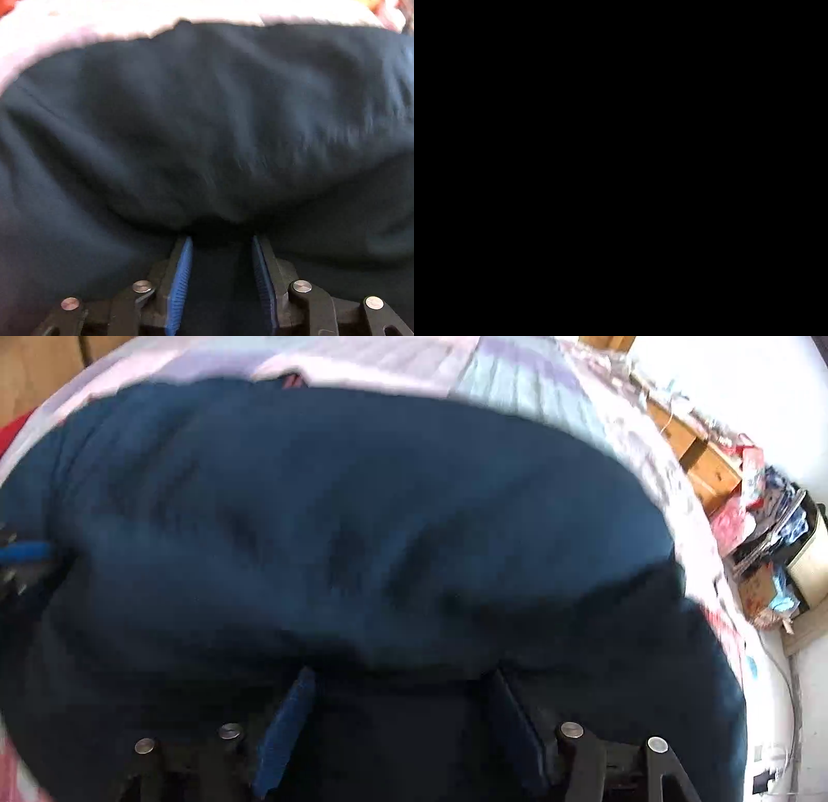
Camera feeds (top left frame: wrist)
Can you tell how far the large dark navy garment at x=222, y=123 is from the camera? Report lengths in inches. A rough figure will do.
5in

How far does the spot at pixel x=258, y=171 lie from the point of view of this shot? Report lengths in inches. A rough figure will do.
5in

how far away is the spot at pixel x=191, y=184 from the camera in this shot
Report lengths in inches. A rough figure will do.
5in

